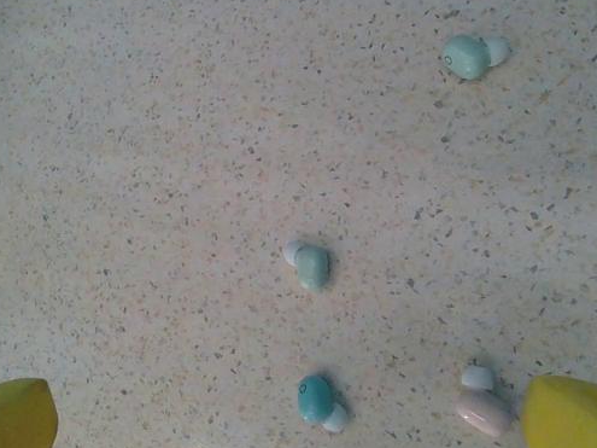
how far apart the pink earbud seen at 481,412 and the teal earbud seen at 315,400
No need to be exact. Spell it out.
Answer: seven centimetres
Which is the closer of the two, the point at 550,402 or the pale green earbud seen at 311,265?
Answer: the point at 550,402
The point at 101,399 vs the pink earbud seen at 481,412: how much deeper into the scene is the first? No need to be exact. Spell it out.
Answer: nine centimetres
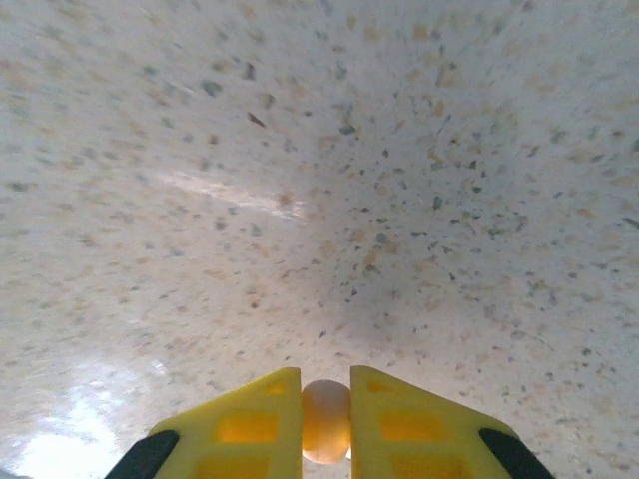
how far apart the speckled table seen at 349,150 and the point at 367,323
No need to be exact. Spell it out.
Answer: five centimetres
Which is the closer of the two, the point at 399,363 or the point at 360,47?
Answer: the point at 360,47
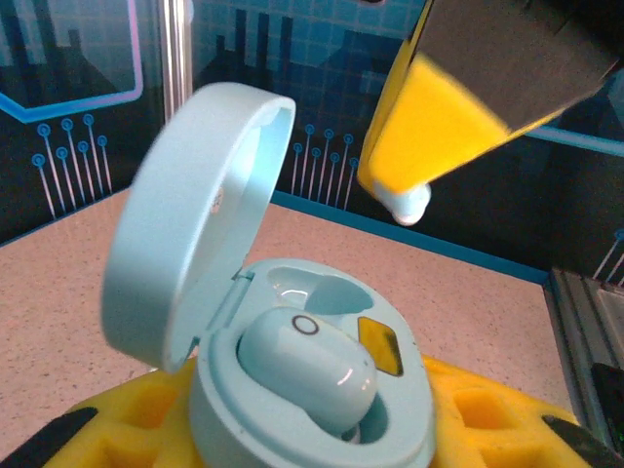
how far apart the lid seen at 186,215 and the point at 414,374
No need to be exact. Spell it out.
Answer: five centimetres
